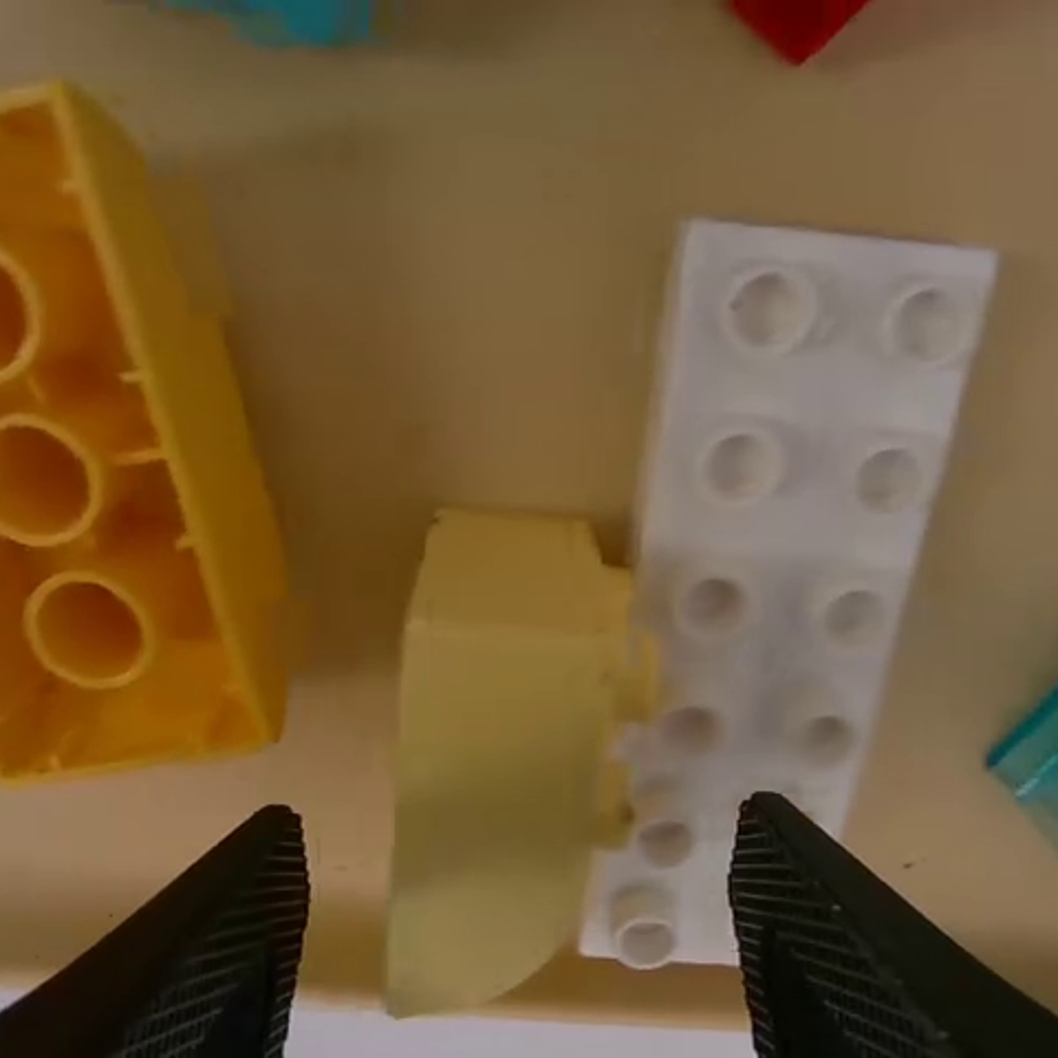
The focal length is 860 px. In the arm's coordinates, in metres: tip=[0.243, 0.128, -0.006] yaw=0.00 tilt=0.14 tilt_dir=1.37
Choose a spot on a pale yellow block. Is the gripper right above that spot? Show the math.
Pale yellow block: at (497, 750)
Spot straight below the gripper: (523, 849)
Gap right in the picture ≈ -0.003 m
Gap up in the picture ≈ 0.015 m
Picture right, in the arm's axes = (cos(yaw), sin(yaw)) = (cos(0.00), sin(0.00)) = (1.000, 0.000)
Picture up, in the arm's axes = (-sin(yaw), cos(yaw)) = (0.000, 1.000)
Move = gap right * picture right + gap up * picture up = -0.003 * (1.000, 0.000) + 0.015 * (0.000, 1.000) = (-0.003, 0.015) m
Target = tip + move = (0.243, 0.128) + (-0.003, 0.015) = (0.240, 0.143) m
Distance to move = sqrt((-0.003)^2 + 0.015^2) = 0.015 m
Lined up (within 0.02 m)? 0.015 < 0.02, so yes
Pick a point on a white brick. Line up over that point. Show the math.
White brick: at (799, 444)
Spot straight below the gripper: (523, 849)
Gap right in the picture ≈ 0.033 m
Gap up in the picture ≈ 0.040 m
Picture right, in the arm's axes = (cos(yaw), sin(yaw)) = (cos(0.00), sin(0.00)) = (1.000, 0.000)
Picture up, in the arm's axes = (-sin(yaw), cos(yaw)) = (0.000, 1.000)
Move = gap right * picture right + gap up * picture up = 0.033 * (1.000, 0.000) + 0.040 * (0.000, 1.000) = (0.033, 0.040) m
Target = tip + move = (0.243, 0.128) + (0.033, 0.040) = (0.276, 0.168) m
Distance to move = sqrt(0.033^2 + 0.040^2) = 0.052 m
Already lined up (within 0.02 m)? 0.052 >= 0.02, so no
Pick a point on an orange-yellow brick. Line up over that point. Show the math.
Orange-yellow brick: at (214, 474)
Spot straight below the gripper: (523, 849)
Gap right in the picture ≈ -0.032 m
Gap up in the picture ≈ 0.040 m
Picture right, in the arm's axes = (cos(yaw), sin(yaw)) = (cos(0.00), sin(0.00)) = (1.000, 0.000)
Picture up, in the arm's axes = (-sin(yaw), cos(yaw)) = (0.000, 1.000)
Move = gap right * picture right + gap up * picture up = -0.032 * (1.000, 0.000) + 0.040 * (0.000, 1.000) = (-0.032, 0.040) m
Target = tip + move = (0.243, 0.128) + (-0.032, 0.040) = (0.211, 0.168) m
Distance to move = sqrt((-0.032)^2 + 0.040^2) = 0.051 m
Already lined up (within 0.02 m)? 0.051 >= 0.02, so no
